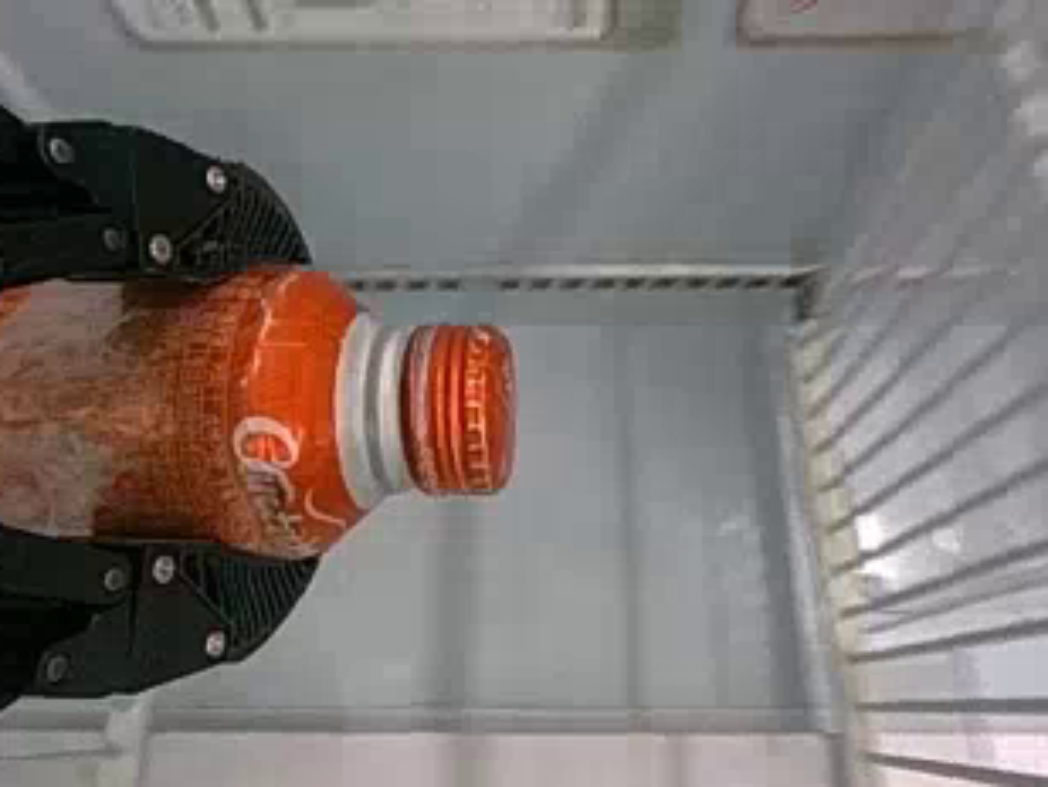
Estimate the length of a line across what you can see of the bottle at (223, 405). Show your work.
Physical span: about 5.3 cm
Edges: (223, 279), (223, 544)
Span in pixels = 544 - 279 = 265 px
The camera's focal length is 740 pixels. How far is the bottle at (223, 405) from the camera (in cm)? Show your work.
Distance from the camera = focal length * physical span / span in pixels = 740 * 5.3 / 265 = 14.8 cm
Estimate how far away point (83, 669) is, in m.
0.115
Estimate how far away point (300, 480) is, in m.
0.144
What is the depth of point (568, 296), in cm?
34.7
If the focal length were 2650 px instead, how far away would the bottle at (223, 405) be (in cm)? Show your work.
Distance from the camera = focal length * physical span / span in pixels = 2650 * 5.3 / 265 = 53.0 cm
